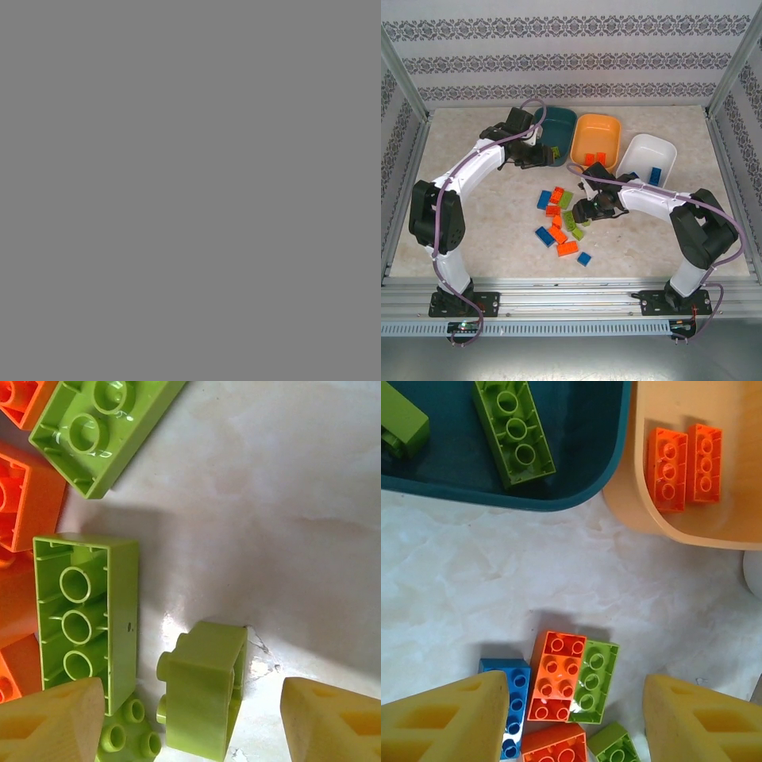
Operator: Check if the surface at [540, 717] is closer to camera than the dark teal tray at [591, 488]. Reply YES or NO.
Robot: NO
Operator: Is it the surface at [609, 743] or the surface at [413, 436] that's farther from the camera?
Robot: the surface at [609, 743]
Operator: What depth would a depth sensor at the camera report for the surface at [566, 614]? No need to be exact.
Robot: about 24 cm
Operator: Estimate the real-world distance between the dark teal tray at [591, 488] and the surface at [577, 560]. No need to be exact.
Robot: about 8 cm
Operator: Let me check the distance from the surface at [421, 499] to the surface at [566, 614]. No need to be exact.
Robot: about 13 cm
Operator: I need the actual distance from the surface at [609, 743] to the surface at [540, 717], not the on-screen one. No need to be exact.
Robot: about 6 cm
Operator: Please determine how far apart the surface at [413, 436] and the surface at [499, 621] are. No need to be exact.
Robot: about 12 cm
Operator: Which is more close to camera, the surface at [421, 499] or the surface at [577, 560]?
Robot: the surface at [421, 499]
